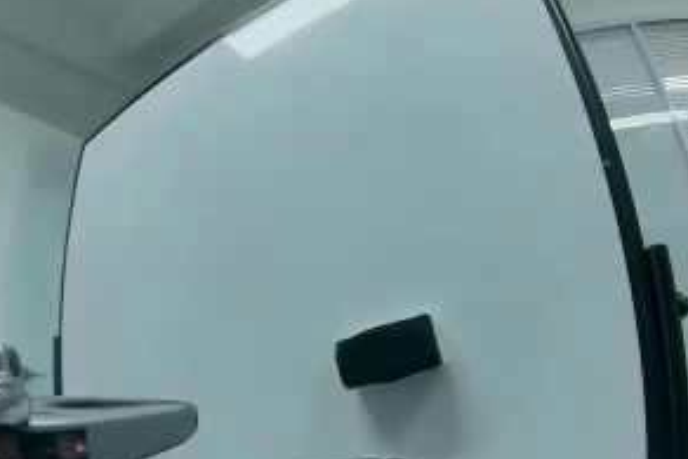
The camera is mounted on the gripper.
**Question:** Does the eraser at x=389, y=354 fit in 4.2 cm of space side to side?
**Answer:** no

